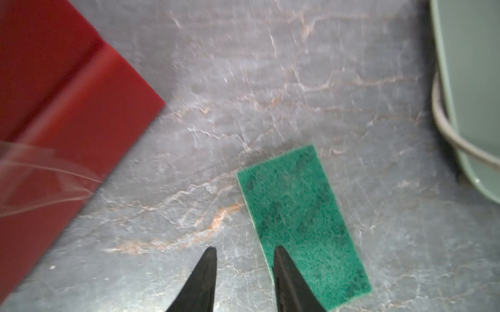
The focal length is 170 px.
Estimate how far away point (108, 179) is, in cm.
15.9
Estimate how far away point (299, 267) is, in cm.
13.3
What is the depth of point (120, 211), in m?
0.156
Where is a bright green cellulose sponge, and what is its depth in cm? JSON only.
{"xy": [297, 220], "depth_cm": 13.7}
